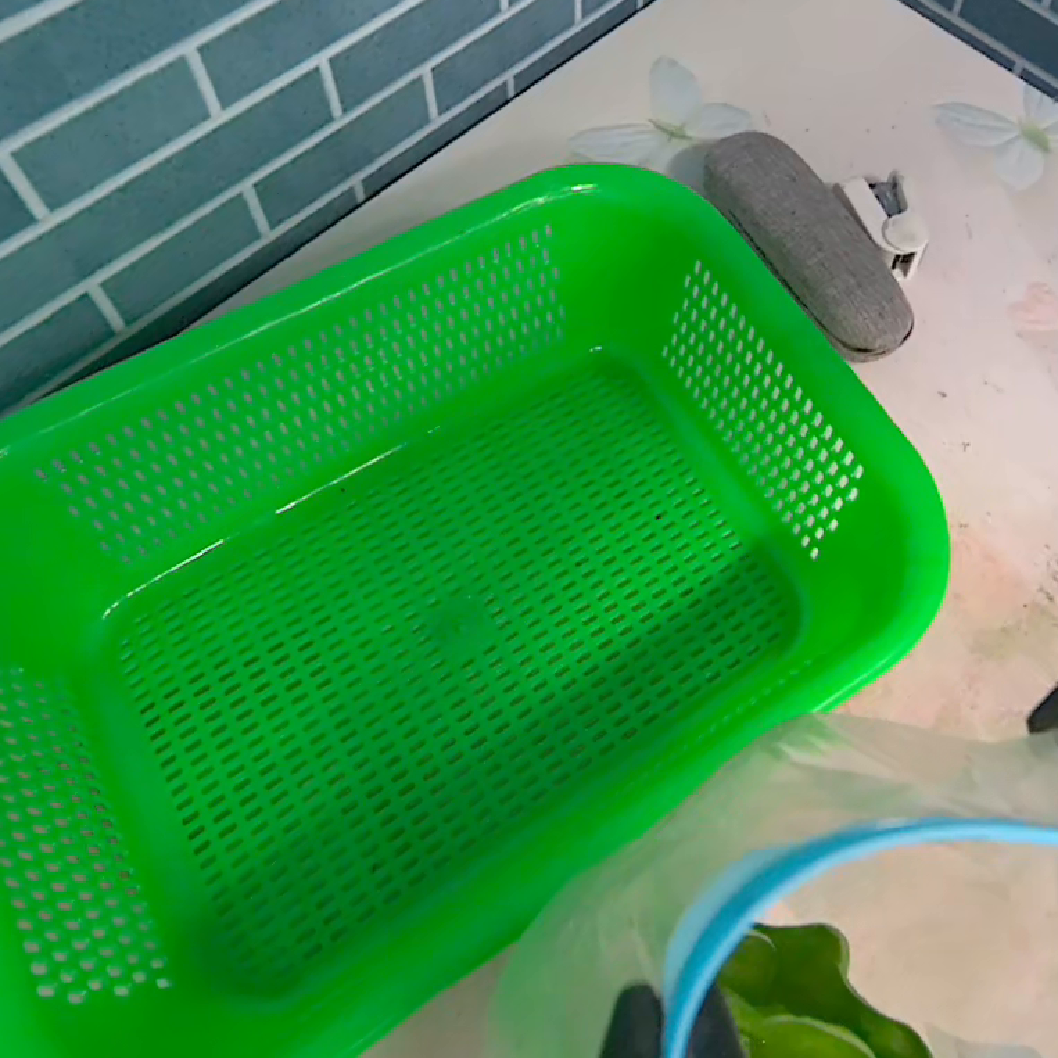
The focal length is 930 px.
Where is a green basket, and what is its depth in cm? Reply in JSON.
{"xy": [343, 610], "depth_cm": 43.6}
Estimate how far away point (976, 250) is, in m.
0.565
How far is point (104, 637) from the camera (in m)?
0.420
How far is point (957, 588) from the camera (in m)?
0.465
